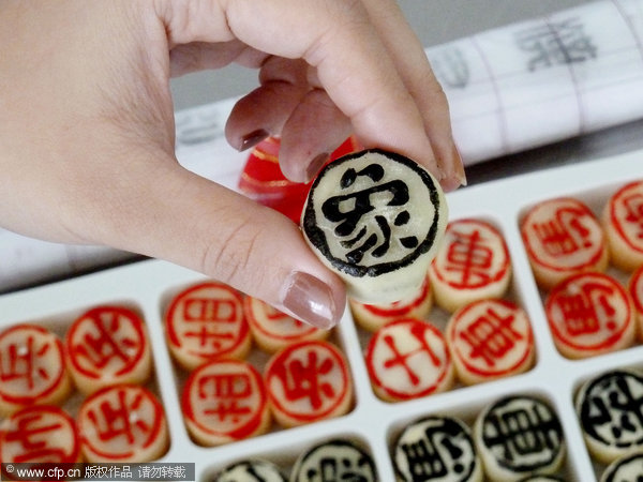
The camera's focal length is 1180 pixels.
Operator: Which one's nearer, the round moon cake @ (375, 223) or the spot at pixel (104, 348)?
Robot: round moon cake @ (375, 223)
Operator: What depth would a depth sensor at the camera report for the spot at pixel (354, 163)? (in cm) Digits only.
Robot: 27.7
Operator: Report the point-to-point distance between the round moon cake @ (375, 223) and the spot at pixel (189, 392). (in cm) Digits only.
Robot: 9.5
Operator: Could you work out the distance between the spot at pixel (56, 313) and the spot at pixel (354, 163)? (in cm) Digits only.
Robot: 11.1
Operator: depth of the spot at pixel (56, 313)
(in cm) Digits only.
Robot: 33.8
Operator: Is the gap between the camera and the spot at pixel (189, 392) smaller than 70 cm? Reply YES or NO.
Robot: YES
